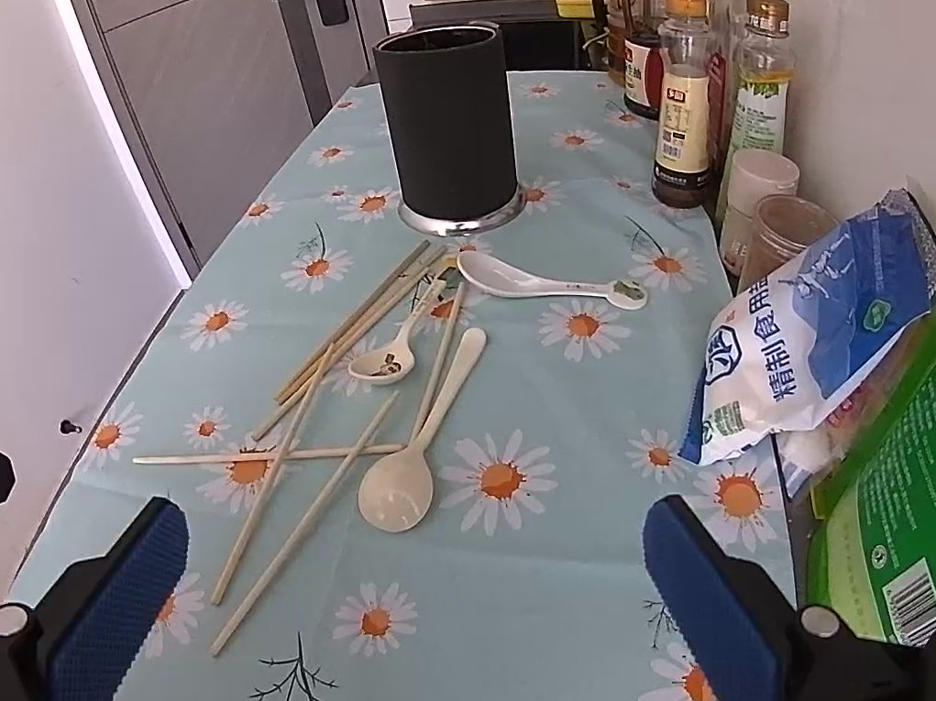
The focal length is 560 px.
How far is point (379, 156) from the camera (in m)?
0.631
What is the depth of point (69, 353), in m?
1.487
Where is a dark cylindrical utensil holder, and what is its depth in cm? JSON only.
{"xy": [442, 77], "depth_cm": 39.4}
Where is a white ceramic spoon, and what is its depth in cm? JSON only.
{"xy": [488, 272], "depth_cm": 41.2}
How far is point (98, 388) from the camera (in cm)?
161.6
